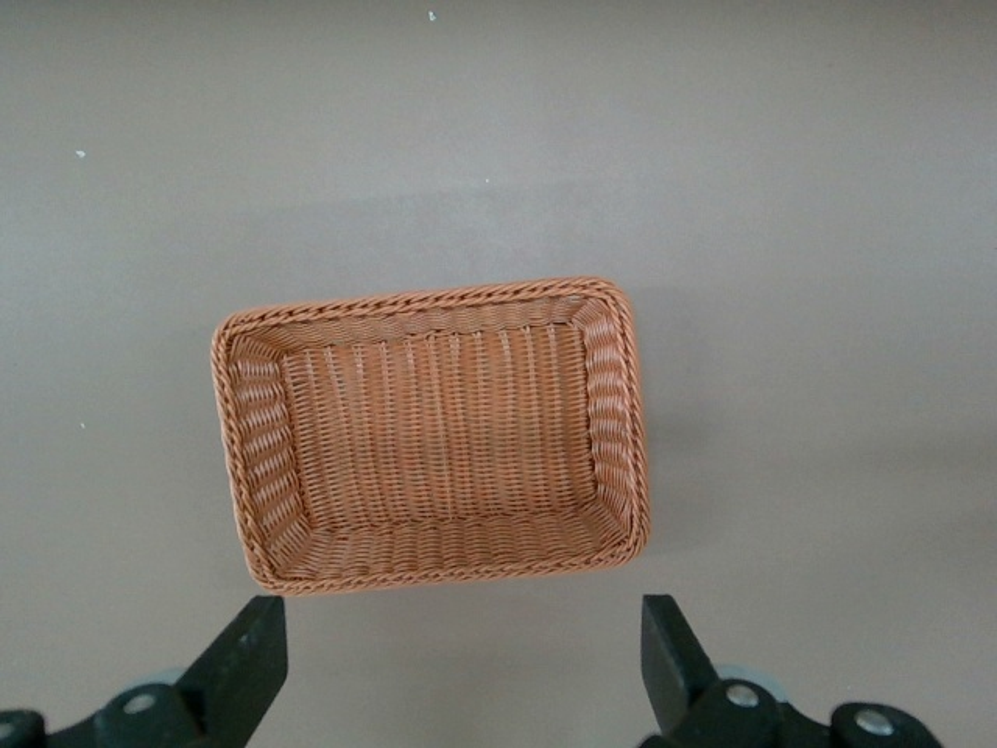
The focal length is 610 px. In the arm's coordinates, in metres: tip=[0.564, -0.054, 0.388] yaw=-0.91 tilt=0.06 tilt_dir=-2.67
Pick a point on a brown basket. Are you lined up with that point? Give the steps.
Brown basket: pixel (433, 435)
Going straight down, the gripper lands at: (496, 388)
Offset right in the image ≈ -0.058 m
Offset up in the image ≈ -0.042 m
Image right, in the arm's axes = (cos(yaw), sin(yaw)) = (cos(-0.91), sin(-0.91)) = (0.614, -0.790)
Image up, in the arm's axes = (-sin(yaw), cos(yaw)) = (0.790, 0.614)
Move = offset right * image right + offset up * image up = -0.058 * (0.614, -0.790) + (-0.042) * (0.790, 0.614) = (-0.069, 0.020) m
New position = tip + move = (0.564, -0.054) + (-0.069, 0.020) = (0.495, -0.034) m
Length of the move = sqrt((-0.069)^2 + 0.020^2) = 0.072 m
Lined up (within 0.02 m)? 0.072 >= 0.02, so no
